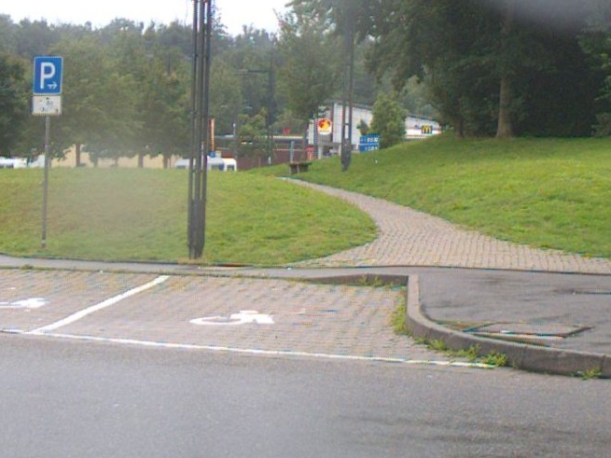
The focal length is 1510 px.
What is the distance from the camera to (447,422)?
29.7ft

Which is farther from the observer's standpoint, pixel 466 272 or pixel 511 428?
pixel 466 272

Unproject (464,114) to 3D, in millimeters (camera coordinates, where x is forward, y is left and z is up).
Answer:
(53575, -5652, 3907)

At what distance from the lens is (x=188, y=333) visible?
1456 cm

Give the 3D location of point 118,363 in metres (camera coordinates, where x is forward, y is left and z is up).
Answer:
(12.29, 1.51, -1.03)

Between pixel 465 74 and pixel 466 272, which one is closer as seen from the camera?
pixel 466 272

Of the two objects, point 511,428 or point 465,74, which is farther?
point 465,74

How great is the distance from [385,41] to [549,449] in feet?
161

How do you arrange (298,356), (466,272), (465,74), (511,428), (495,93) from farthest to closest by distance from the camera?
(465,74) > (495,93) > (466,272) > (298,356) > (511,428)

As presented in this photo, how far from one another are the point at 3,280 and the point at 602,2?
88.4 feet

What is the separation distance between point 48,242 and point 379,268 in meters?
7.30

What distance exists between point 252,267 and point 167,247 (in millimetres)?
3336

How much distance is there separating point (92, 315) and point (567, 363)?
6388 mm

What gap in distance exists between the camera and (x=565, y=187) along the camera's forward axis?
29.8 metres

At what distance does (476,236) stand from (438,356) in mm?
12468

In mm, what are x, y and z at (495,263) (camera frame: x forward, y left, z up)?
(20253, -2554, -447)

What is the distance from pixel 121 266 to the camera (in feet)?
72.9

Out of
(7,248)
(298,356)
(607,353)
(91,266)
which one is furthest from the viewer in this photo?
(7,248)

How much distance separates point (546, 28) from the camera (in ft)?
152

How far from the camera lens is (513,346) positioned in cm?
1212

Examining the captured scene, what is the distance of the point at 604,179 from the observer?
3033 cm

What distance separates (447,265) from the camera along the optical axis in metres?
20.5

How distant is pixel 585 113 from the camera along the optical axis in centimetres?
4912
